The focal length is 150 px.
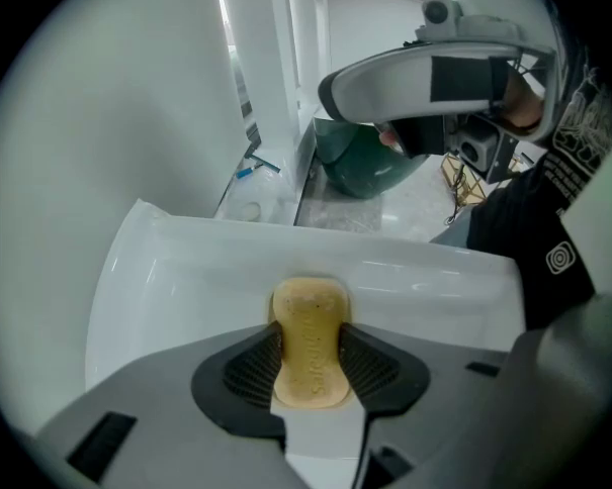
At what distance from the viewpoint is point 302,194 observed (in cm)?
122.5

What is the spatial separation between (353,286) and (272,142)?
102.6cm

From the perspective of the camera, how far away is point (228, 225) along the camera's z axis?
0.486 feet

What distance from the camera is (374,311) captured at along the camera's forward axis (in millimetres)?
112

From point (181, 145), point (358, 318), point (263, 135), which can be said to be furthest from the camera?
point (263, 135)

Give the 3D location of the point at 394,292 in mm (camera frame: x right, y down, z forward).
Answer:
(75, 41, 116)

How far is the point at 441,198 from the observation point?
46.08 inches

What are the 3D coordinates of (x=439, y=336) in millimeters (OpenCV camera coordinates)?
(115, 80, 93)

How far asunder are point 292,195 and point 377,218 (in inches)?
30.34

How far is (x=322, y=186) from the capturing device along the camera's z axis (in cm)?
128.2

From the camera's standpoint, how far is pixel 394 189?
1.233 m

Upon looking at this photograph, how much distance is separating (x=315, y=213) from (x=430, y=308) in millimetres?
1130

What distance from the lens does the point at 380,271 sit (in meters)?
0.122

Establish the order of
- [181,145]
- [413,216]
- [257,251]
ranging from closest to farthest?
[257,251] < [181,145] < [413,216]

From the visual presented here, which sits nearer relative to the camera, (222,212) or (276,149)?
(222,212)

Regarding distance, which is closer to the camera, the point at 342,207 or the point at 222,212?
the point at 222,212

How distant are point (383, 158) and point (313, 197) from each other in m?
0.635

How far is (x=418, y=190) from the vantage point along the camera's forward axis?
3.991 ft

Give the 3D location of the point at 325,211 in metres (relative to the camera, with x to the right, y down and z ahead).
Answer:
(0.152, -0.263, 1.193)

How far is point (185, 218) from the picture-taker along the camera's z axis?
0.156 m

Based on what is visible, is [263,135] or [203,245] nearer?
[203,245]

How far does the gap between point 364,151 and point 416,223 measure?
769 mm
